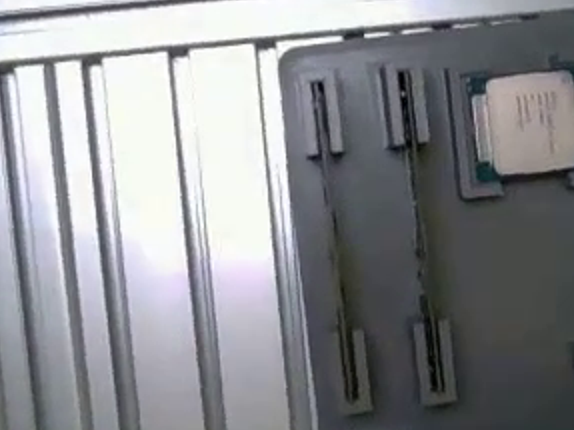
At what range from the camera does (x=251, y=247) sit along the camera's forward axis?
1.160 ft

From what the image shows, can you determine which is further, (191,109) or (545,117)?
(191,109)

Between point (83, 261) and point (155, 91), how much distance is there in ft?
0.27

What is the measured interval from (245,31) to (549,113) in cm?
13.6

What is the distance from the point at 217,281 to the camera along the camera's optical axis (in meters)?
0.35

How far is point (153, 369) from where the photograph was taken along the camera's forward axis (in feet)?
1.17

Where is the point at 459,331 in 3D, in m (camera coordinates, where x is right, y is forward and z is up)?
(0.076, 0.344, -0.051)

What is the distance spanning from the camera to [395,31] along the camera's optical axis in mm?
354

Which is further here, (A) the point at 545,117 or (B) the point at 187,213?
(B) the point at 187,213

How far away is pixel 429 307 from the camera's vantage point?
338 mm

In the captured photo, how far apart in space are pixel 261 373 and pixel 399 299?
0.232 feet

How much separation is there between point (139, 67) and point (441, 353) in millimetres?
181

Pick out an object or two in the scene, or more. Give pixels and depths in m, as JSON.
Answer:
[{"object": "silver processor chip", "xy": [531, 125], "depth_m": 0.330}]

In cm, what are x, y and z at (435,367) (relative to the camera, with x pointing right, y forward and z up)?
(6.2, 32.9, -6.4)

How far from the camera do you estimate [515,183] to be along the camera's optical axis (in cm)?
34.2

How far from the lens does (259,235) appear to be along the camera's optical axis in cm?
35.4

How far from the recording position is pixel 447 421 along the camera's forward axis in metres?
0.34
